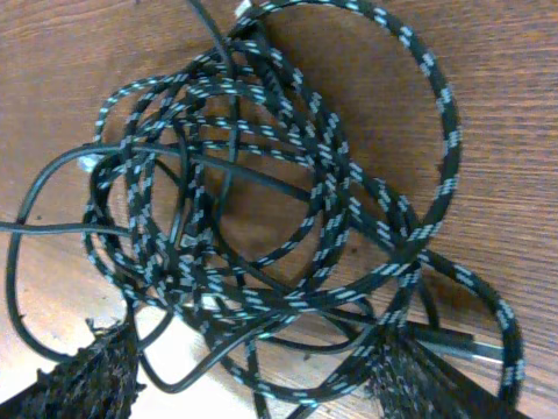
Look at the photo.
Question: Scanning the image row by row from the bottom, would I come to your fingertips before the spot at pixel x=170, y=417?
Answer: No

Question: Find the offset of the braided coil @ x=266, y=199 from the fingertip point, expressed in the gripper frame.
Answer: Right: 0.1 centimetres; up: 0.6 centimetres; forward: 8.0 centimetres

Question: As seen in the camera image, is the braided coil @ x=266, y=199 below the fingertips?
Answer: No

